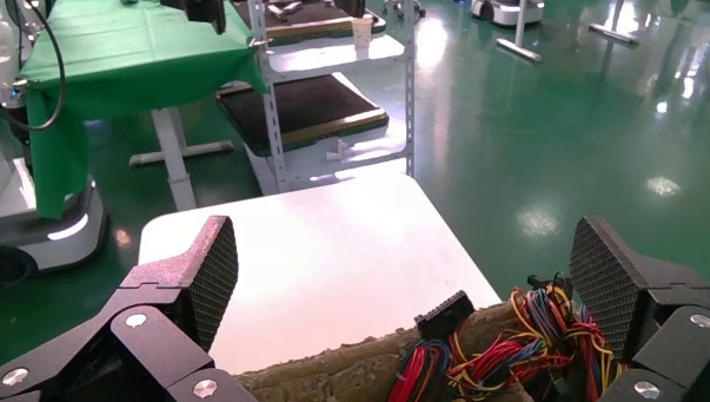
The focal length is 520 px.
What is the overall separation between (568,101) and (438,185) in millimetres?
1287

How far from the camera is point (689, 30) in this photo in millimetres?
4258

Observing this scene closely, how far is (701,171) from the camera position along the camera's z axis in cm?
244.1

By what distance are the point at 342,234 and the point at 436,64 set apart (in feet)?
10.089

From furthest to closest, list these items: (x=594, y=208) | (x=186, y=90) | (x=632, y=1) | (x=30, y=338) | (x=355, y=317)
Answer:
(x=632, y=1) > (x=594, y=208) > (x=30, y=338) > (x=186, y=90) > (x=355, y=317)

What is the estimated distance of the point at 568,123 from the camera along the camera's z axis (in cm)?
293.5

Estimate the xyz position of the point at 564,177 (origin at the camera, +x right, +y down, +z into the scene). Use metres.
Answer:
(1.020, -0.115, 2.463)

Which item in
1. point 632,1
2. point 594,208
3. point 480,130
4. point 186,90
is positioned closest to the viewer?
point 186,90

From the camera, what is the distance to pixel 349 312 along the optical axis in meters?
0.839

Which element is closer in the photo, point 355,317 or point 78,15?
point 355,317

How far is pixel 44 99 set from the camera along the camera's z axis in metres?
1.279

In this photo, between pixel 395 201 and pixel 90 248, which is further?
pixel 90 248

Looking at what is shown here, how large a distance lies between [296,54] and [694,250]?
66.95 inches

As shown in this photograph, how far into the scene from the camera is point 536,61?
378.7cm

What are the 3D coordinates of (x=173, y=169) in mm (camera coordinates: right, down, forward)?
(-553, -98, 1583)

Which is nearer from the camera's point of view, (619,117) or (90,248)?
(90,248)

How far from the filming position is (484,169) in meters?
2.556

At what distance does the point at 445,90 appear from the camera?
3.412 meters

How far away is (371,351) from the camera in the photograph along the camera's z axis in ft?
1.404

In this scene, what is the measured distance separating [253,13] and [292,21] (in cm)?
43.5

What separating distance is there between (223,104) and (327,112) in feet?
1.577

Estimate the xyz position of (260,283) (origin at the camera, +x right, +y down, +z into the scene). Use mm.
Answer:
(-165, 145, 910)

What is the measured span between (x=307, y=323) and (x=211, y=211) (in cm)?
40.0
